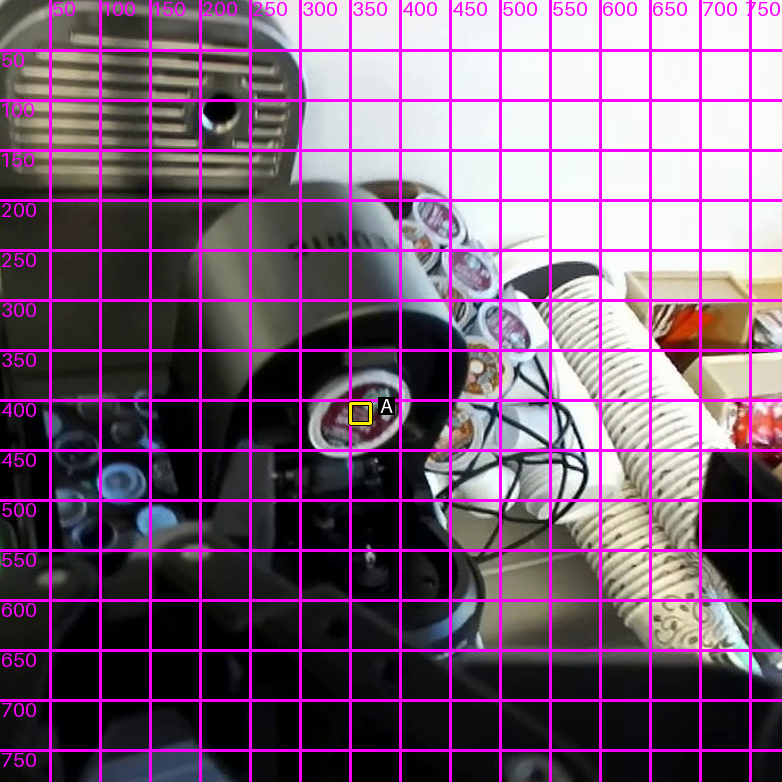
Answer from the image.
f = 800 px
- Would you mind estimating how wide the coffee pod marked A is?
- 49 mm
